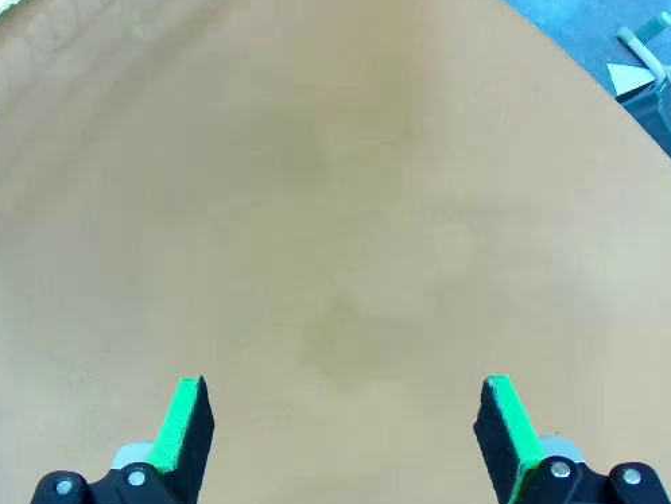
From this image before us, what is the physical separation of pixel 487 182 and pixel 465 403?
0.154 metres

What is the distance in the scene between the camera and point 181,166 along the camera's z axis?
0.304 metres

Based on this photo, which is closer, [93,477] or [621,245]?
[93,477]

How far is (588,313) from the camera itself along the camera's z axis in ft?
1.076

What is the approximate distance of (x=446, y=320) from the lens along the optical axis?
31.3 centimetres

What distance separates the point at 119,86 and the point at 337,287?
20.7cm

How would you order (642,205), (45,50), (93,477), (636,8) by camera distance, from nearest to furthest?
(93,477) < (45,50) < (642,205) < (636,8)

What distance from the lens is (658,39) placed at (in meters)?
1.354

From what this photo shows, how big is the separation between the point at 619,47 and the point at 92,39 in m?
1.577

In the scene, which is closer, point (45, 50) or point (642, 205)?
point (45, 50)

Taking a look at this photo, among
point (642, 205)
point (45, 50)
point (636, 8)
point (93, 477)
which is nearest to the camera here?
point (93, 477)

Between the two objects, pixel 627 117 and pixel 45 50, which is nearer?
pixel 45 50

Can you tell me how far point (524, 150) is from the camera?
339 mm

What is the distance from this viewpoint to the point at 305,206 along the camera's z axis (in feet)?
1.019

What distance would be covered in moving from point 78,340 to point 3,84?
205 mm

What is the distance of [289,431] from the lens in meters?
0.290

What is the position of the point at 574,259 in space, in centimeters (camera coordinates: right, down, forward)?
(17.7, 0.5, 33.2)

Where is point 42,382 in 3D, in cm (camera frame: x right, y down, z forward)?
(-19.4, 8.4, 27.2)

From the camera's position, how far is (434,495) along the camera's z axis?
0.295 m

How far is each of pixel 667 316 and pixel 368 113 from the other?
0.968 feet

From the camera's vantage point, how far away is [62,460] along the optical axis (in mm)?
266

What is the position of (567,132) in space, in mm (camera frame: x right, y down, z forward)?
(183, -96, 347)

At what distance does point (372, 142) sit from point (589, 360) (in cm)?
22.6
